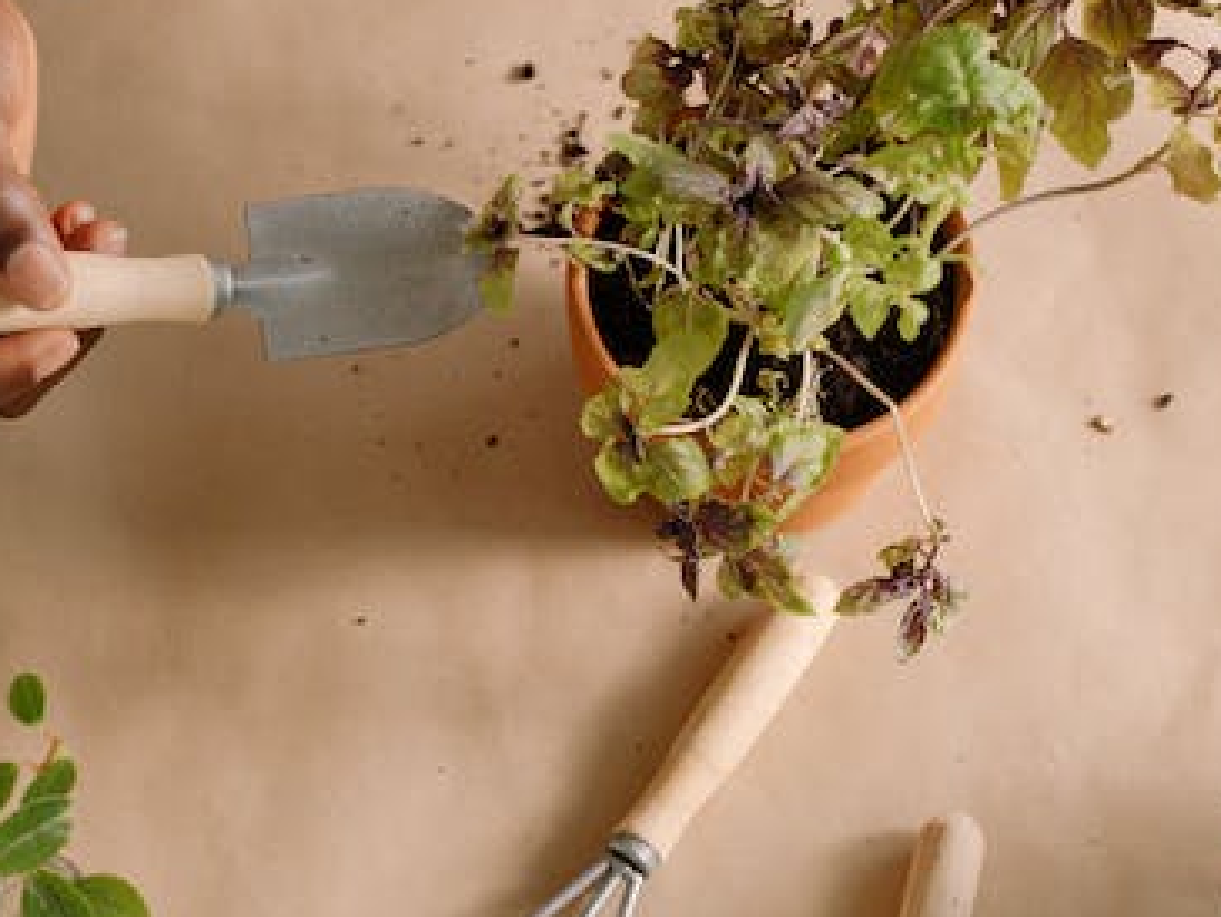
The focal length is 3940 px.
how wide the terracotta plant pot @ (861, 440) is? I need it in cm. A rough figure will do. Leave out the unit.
11
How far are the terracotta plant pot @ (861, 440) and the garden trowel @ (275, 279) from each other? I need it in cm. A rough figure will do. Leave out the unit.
18
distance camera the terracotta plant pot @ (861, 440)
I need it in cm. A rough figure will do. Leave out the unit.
114
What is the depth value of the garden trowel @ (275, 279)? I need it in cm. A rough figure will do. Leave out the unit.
117
